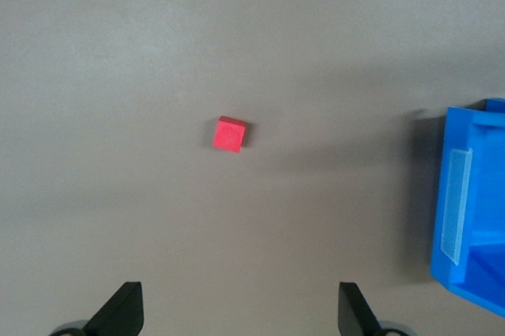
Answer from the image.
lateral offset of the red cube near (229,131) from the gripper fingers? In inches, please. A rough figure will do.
1 inch to the left
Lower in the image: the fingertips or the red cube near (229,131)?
The fingertips
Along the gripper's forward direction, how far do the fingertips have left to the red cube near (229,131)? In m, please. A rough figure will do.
Roughly 0.25 metres
